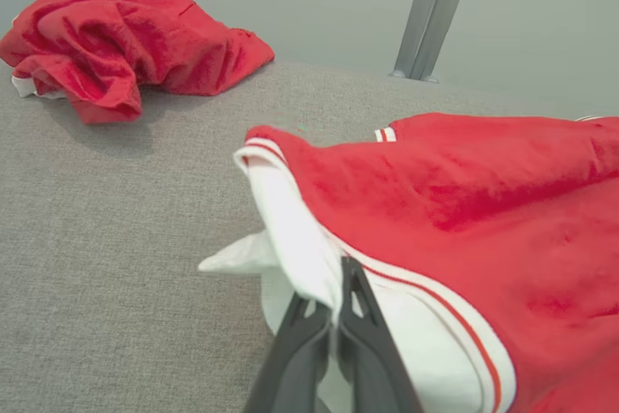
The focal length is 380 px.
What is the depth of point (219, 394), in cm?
18.6
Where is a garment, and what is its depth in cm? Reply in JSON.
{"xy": [101, 39], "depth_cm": 24.2}
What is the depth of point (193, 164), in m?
0.272
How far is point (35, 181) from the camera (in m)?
0.247
